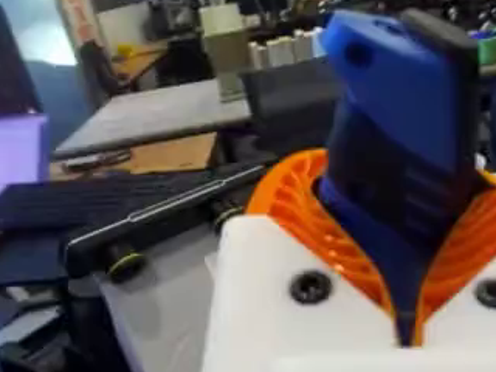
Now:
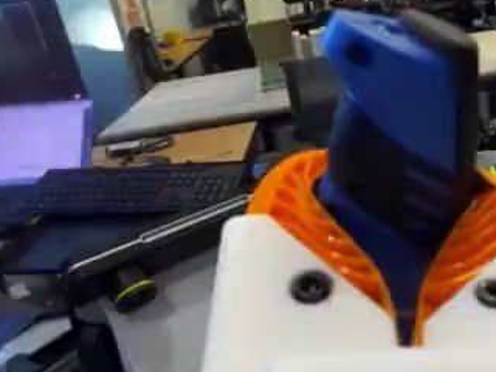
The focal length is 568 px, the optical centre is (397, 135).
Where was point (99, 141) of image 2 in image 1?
[56, 156]
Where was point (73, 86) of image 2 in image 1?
[26, 101]
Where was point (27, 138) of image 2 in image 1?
out of view
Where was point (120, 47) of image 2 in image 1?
[72, 61]
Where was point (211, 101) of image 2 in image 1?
[169, 114]
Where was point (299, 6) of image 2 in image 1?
[256, 18]
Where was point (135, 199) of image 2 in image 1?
[98, 209]
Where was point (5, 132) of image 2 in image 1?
out of view
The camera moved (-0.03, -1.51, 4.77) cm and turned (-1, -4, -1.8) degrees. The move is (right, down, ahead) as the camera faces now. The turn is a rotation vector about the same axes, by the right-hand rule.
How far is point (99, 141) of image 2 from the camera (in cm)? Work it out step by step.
Same point in image 1: (56, 156)
Lens distortion: small
With the camera's turn undone = (56, 156) rotated by (1, 4, 1.8) degrees = (108, 136)
Shift in x = 108 − 99 = 9 px, too small to triangulate
Depth by eye ≈ 217.8 cm
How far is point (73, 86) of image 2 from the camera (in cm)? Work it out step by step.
Same point in image 1: (26, 101)
Lens distortion: small
With the camera's turn undone = (26, 101) rotated by (1, 4, 1.8) degrees = (81, 82)
Shift in x = 81 − 73 = 8 px, too small to triangulate
Depth by eye ≈ 176.1 cm
